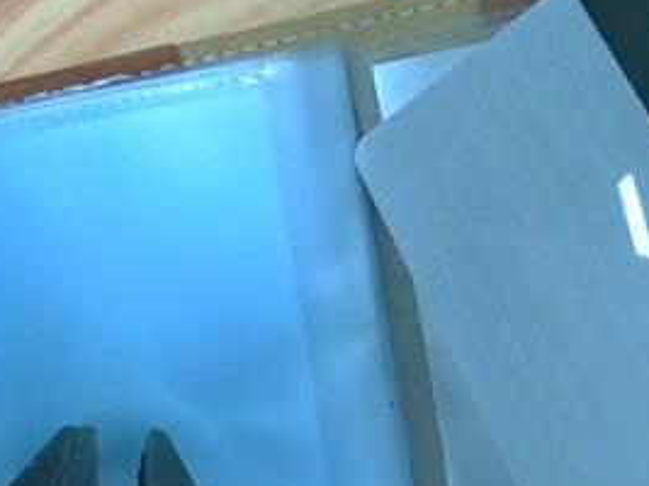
In this image, the depth of the spot at pixel (229, 98) is roughly 0.141 metres.
The spot at pixel (458, 317) and the spot at pixel (229, 98) sit about 0.041 metres from each other.
The distance between the lens and the spot at pixel (292, 334) is 0.148 metres.
Looking through the camera, the spot at pixel (64, 35) is about 0.147 metres away.
The spot at pixel (587, 23) appears at a camera distance of 0.123 metres.
From the viewpoint of this photo, the spot at pixel (531, 433) is 0.130 metres away.
